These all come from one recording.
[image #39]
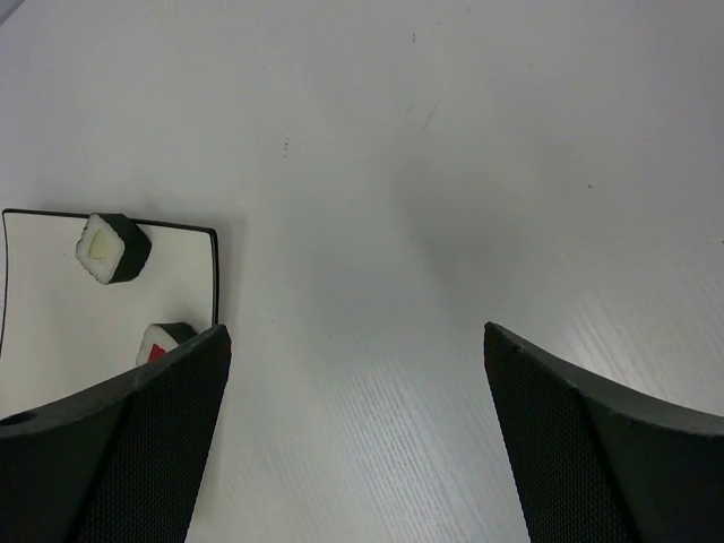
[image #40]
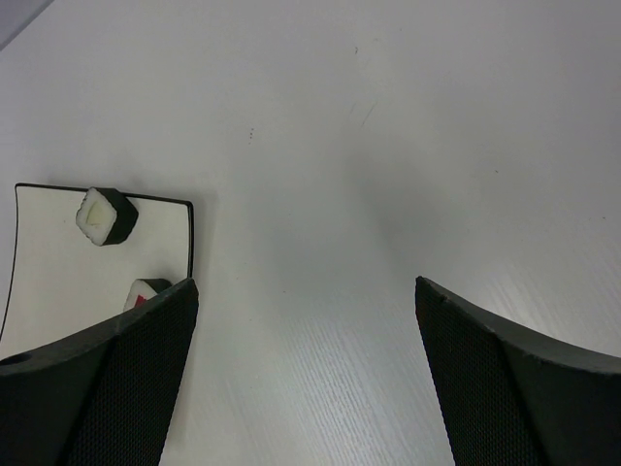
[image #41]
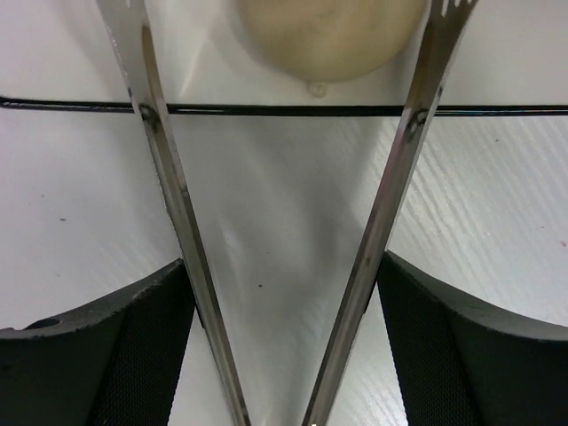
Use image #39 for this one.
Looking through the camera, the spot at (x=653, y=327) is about 220 millimetres away.
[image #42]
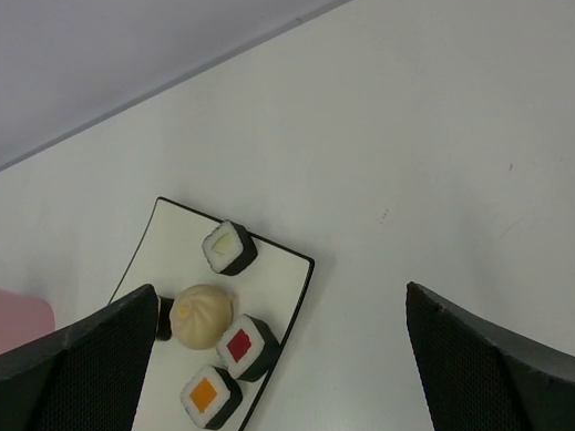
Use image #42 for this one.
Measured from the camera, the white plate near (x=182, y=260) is 449 millimetres away.
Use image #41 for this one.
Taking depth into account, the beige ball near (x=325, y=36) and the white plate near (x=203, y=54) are 51 millimetres apart.
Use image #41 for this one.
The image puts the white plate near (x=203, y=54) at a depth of 128 millimetres.
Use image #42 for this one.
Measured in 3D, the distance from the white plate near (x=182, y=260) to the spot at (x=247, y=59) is 270 millimetres.
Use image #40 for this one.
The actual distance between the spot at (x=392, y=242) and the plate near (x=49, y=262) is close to 332 millimetres.
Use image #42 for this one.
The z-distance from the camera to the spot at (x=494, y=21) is 410 millimetres.
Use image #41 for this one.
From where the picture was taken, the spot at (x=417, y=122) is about 130 millimetres away.
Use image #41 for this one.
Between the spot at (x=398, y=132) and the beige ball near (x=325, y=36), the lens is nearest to the beige ball near (x=325, y=36).
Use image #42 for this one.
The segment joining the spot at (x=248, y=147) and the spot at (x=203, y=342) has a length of 219 millimetres.
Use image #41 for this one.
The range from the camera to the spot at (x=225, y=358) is 163 millimetres.
